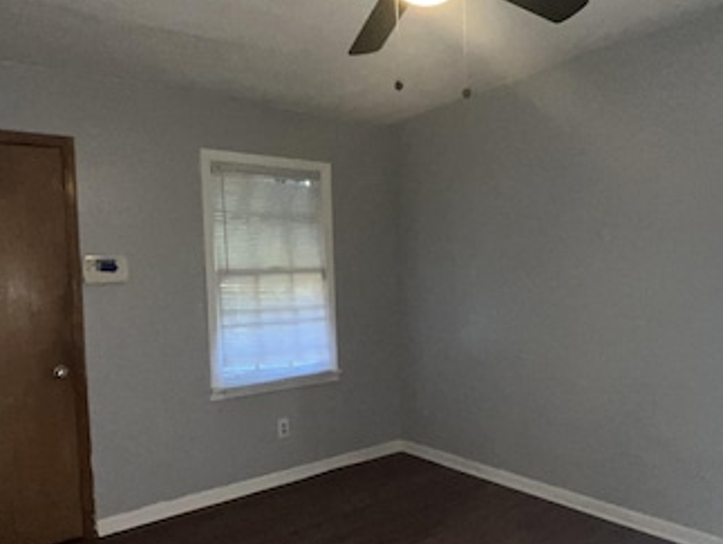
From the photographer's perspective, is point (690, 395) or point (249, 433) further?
point (249, 433)

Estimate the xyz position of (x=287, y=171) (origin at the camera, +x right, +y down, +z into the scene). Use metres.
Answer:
(-0.48, -0.63, 3.96)

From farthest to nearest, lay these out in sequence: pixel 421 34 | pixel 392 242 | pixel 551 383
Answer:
pixel 392 242 → pixel 551 383 → pixel 421 34

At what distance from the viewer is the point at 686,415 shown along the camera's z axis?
2894 millimetres

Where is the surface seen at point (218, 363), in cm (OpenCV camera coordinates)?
(-86, 56, 362)

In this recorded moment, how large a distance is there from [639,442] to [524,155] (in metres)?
1.67

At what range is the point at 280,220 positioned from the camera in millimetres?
3931

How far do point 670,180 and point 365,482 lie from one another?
96.6 inches

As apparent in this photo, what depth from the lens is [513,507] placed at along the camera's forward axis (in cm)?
337

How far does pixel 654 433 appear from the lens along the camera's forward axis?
3.01 meters

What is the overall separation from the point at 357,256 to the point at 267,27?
188cm

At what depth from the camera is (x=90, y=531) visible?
10.3ft

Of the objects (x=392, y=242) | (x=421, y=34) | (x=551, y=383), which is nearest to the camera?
(x=421, y=34)

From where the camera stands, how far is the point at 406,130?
4387 mm

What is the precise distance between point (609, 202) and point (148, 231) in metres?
2.45

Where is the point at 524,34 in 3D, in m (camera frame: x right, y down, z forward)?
(0.76, -1.10, 2.94)

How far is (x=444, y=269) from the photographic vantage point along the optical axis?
4.14 meters

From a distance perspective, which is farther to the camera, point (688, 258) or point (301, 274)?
point (301, 274)

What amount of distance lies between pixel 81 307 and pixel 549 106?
8.94 ft

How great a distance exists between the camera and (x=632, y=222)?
3.07 m

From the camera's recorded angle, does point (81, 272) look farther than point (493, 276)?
No

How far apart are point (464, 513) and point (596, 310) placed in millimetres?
1314

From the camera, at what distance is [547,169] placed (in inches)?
136
